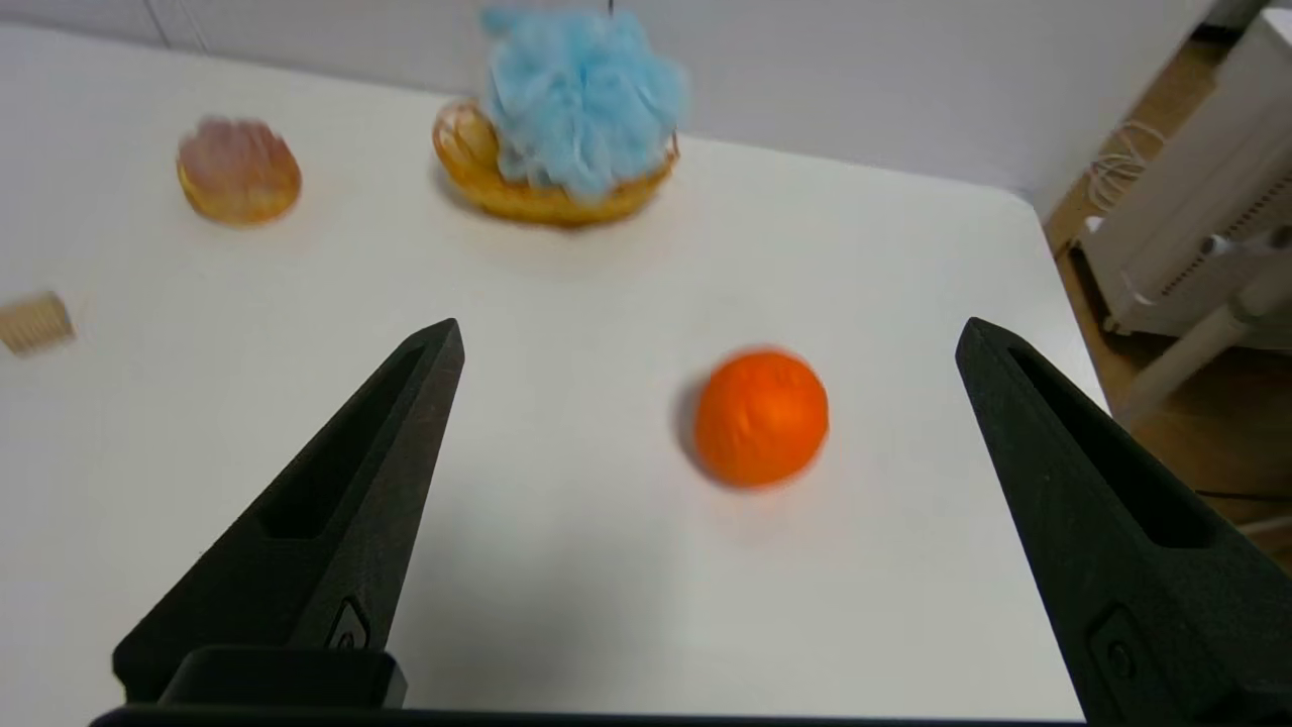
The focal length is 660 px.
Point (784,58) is 83 millimetres above the table.
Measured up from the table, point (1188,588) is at 283 millimetres.
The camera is 345 millimetres above the table.
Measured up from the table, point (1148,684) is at 275 millimetres.
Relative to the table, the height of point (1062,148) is 47 millimetres.
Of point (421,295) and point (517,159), point (517,159) is higher.
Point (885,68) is 89 millimetres above the table.
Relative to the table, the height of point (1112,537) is 278 millimetres.
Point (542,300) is 0 millimetres above the table.
